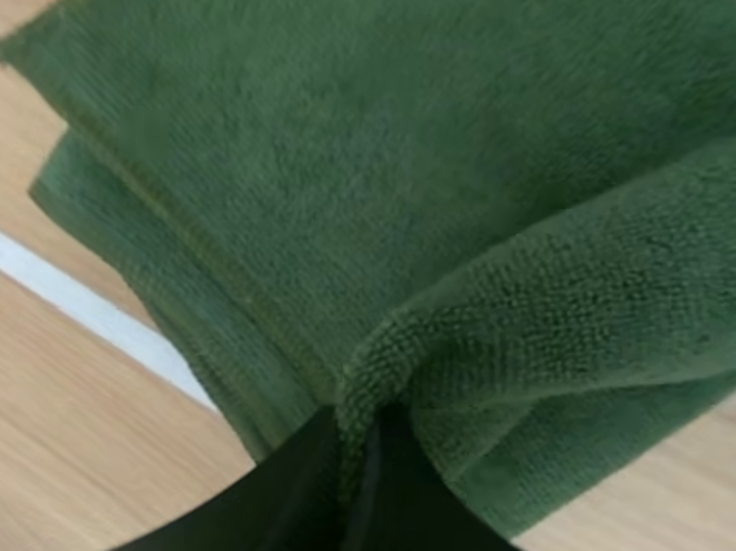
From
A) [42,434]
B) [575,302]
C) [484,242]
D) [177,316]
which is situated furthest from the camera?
[42,434]

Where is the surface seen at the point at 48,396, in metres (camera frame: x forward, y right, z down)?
(0.212, -0.107, 0.041)

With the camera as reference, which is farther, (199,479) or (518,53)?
(199,479)

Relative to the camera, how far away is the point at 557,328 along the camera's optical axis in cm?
12.4

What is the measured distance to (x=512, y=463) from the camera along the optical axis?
0.16 meters

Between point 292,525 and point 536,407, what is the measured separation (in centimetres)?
9.5

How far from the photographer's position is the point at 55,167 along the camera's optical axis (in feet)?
0.65

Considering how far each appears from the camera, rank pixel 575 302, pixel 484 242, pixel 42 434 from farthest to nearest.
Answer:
1. pixel 42 434
2. pixel 484 242
3. pixel 575 302

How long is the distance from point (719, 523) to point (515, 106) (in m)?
0.13

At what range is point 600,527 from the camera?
0.16 meters

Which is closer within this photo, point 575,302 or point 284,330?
point 575,302

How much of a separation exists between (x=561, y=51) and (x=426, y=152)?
0.145 ft

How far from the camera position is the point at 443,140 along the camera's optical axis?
0.526ft

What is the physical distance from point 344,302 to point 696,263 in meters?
0.09

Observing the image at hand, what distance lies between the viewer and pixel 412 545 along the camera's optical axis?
2.62 inches

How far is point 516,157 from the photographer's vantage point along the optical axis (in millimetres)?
156

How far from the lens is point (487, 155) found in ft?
0.52

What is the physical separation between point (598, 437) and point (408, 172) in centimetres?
8.6

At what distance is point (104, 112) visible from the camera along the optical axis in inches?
7.03

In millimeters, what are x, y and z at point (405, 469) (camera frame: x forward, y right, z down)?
(94, 6, 31)

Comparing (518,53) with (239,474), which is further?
(239,474)

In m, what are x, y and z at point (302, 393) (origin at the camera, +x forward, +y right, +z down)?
(0.169, -0.018, 0.033)

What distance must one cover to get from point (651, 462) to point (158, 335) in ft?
0.51
